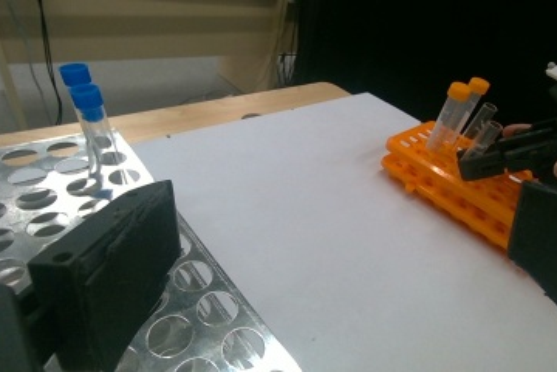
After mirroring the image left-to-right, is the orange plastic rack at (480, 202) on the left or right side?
Left

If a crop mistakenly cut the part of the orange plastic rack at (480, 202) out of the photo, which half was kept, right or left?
Left

